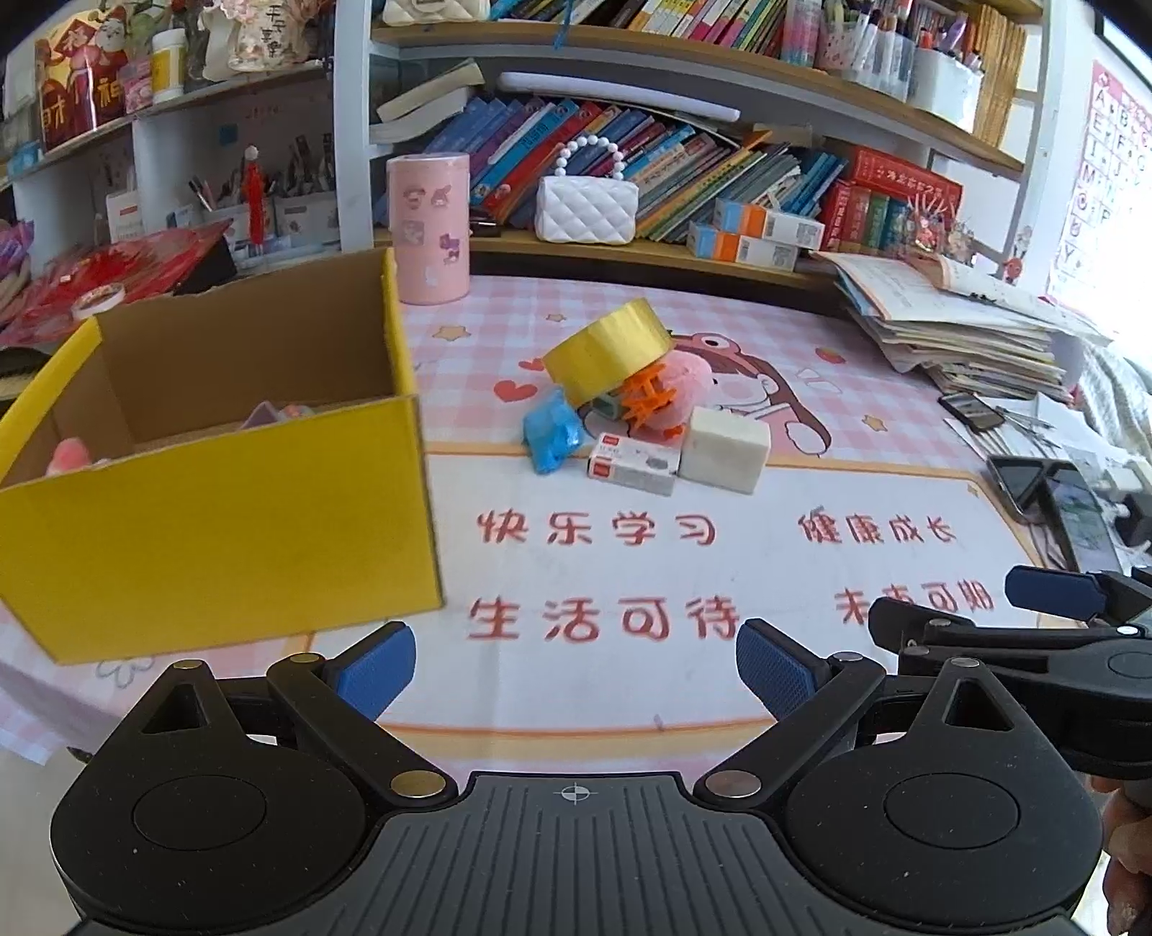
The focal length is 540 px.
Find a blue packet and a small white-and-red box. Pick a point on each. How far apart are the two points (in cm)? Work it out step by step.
Blue packet: at (551, 433), depth ~ 32.7 cm
Small white-and-red box: at (634, 465), depth ~ 32.6 cm
Gap across the image ~ 5.4 cm
Depth gap = 32.7 - 32.6 = 0.1 cm
Distance = sqrt(gap across the image**2 + depth gap**2) = sqrt(5.4**2 + 0.1**2) = 5.4 cm
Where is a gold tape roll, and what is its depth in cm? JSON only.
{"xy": [609, 350], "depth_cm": 33.5}
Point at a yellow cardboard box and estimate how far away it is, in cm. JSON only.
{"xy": [217, 519], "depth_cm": 17.0}
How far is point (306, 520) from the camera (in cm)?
18.8
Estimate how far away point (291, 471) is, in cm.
17.2
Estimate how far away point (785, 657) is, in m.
0.11
